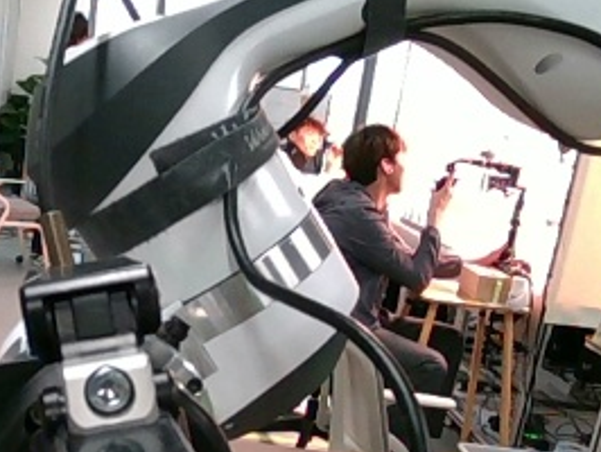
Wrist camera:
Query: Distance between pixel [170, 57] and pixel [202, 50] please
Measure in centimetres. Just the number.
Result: 1.6
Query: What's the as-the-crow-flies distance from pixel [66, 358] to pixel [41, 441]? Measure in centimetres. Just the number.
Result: 2.8
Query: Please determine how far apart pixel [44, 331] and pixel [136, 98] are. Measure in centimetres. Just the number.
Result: 20.6
